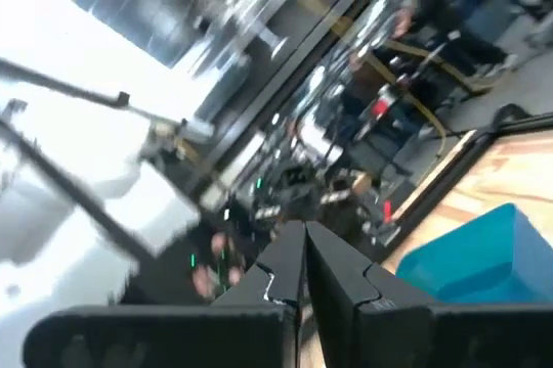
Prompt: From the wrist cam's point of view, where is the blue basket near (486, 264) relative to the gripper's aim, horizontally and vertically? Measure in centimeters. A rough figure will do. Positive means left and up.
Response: (-26, -20)

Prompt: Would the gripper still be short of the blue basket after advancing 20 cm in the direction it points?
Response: yes

